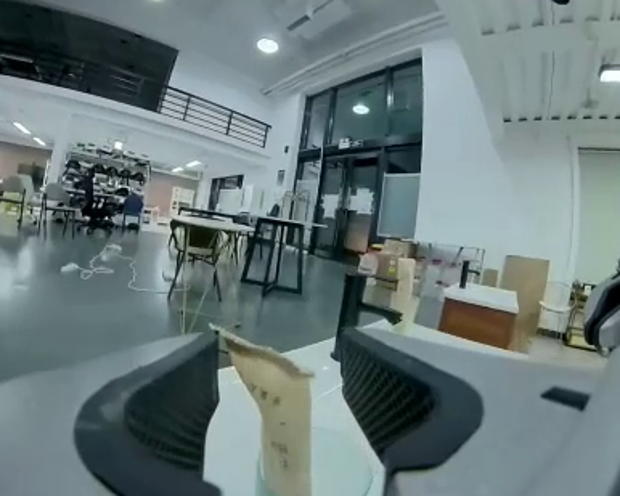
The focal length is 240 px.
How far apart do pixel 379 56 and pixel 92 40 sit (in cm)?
720.2

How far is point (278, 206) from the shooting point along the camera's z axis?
6.555m

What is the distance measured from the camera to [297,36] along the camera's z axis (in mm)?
4568

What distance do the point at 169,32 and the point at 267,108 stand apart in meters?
3.678

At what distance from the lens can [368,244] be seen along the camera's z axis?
5.087m

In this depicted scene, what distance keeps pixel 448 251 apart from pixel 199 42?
7578mm

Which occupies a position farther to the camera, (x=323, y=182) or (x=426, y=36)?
(x=323, y=182)

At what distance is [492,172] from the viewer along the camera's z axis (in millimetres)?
3238

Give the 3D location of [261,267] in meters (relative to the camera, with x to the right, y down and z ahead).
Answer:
(-0.719, 0.295, 3.553)

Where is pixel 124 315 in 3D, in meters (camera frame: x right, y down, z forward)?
(-1.152, 0.468, 1.275)

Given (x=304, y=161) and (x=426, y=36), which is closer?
(x=426, y=36)

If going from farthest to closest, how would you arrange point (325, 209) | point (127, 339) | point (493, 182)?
point (325, 209)
point (493, 182)
point (127, 339)

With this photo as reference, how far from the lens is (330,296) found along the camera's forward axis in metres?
2.721

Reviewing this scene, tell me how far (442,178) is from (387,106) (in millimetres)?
2254

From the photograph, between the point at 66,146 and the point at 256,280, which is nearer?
the point at 256,280

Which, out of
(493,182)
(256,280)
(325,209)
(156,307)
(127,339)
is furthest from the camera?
(325,209)

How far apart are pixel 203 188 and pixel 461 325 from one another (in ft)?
29.096

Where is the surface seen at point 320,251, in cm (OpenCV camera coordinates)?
(25.9, 8.3, 599.5)

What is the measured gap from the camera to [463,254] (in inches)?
126.49

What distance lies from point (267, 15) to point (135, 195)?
5476 millimetres

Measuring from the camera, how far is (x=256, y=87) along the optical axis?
6.407m

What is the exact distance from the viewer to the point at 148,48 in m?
4.255

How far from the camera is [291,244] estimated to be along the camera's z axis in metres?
6.542
